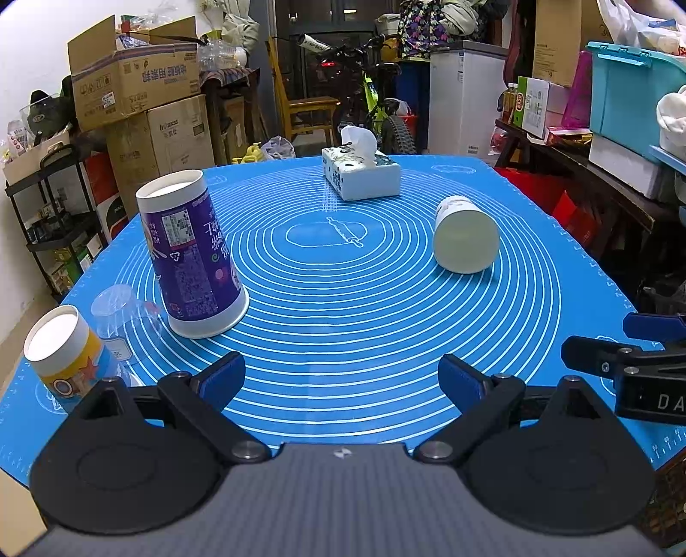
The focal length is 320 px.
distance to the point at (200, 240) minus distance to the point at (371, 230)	-168 millimetres
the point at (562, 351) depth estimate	144 millimetres
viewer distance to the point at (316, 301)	283 millimetres
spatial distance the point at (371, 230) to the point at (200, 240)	220 millimetres
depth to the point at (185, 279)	220 millimetres
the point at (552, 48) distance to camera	708 millimetres
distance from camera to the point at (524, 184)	990 millimetres
